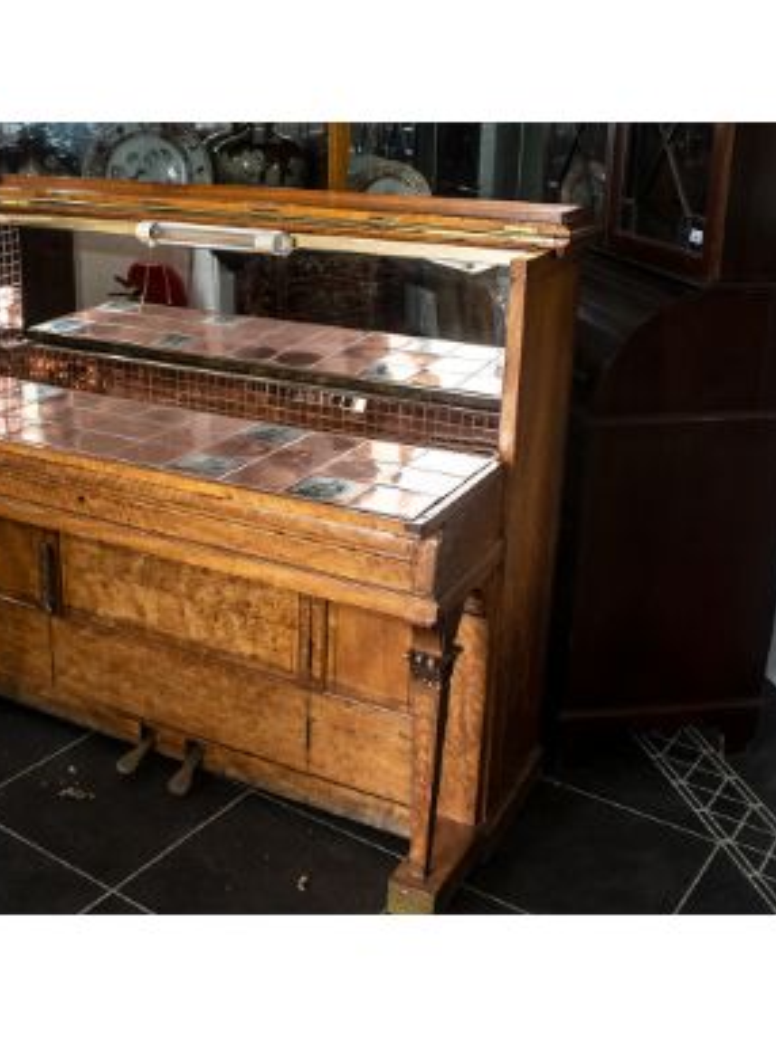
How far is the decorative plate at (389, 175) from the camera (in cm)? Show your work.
Edges: (348, 173), (429, 182)
Real size ≈ 20.9 cm
Apparent size = sqrt((429 - 348)^2 + (182 - 173)^2) = 81 px
Focal length ≈ 1370 px
Depth = focal length * real size / apparent size = 1370 * 20.9 / 81 = 353.5 cm
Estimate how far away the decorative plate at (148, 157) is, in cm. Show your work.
Edges: (84, 155), (210, 155)
Real size ≈ 33.4 cm
Apparent size = 210 - 84 = 126 px
Depth = focal length * real size / apparent size = 1370 * 33.4 / 126 = 363.2 cm
